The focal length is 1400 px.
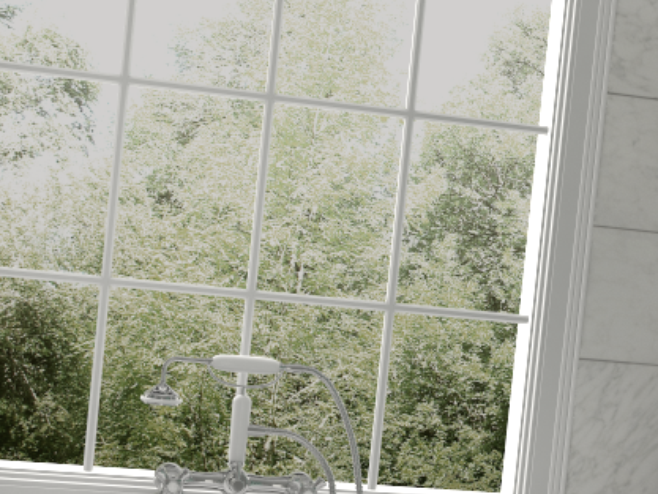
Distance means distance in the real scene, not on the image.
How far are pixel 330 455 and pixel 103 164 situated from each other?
2.33 m

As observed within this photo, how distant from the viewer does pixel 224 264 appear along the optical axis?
8.77m

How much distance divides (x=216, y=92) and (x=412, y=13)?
5.48 metres

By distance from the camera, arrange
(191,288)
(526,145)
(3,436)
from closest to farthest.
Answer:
(191,288) < (3,436) < (526,145)

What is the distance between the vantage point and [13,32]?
8.50m

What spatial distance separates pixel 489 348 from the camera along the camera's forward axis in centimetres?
911

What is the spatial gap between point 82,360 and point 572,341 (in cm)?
528

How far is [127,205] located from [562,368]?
5.21 meters

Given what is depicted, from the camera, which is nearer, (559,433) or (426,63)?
(559,433)

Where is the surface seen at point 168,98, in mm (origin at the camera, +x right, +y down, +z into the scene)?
(-995, -914, 8676)

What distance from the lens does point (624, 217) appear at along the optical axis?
3.85 meters

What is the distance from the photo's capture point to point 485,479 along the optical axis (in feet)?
29.9

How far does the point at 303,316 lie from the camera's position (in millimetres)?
8871

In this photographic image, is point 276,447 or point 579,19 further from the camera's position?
point 276,447

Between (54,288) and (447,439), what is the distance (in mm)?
2698

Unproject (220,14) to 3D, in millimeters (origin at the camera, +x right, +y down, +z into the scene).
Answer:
(-676, -1437, 8732)

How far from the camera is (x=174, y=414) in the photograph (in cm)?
873

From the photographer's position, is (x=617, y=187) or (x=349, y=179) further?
(x=349, y=179)

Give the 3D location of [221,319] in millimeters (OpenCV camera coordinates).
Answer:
(-674, 457, 8774)

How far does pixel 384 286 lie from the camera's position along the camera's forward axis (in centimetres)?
897

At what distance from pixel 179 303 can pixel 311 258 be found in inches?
34.9

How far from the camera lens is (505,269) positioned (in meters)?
9.11

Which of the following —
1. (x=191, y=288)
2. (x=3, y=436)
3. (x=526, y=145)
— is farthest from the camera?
(x=526, y=145)
